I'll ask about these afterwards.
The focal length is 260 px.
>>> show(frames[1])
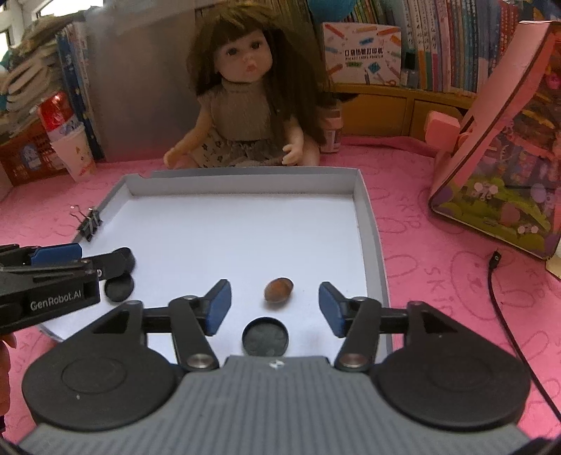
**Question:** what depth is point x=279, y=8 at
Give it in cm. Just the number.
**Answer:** 30.6

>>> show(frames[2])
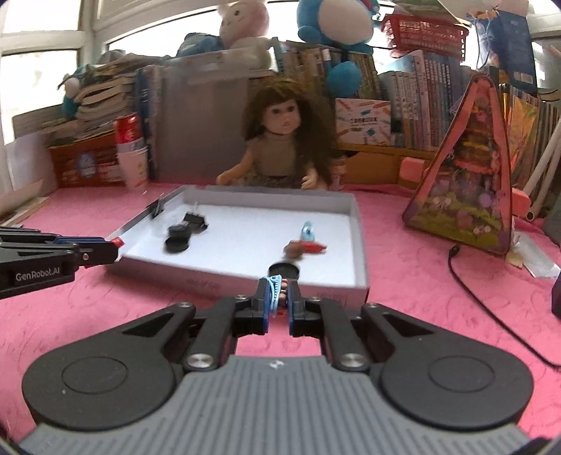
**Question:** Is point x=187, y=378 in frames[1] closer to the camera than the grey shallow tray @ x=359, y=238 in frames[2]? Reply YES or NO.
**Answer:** YES.

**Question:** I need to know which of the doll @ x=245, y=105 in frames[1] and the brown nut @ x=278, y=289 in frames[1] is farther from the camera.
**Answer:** doll

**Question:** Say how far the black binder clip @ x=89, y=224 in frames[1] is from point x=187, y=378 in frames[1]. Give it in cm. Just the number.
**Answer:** 27.9

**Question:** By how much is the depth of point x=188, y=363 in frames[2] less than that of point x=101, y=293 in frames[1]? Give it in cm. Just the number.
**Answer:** 15.6

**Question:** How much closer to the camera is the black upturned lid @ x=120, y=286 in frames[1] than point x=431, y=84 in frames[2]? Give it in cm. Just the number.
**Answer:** 23.4

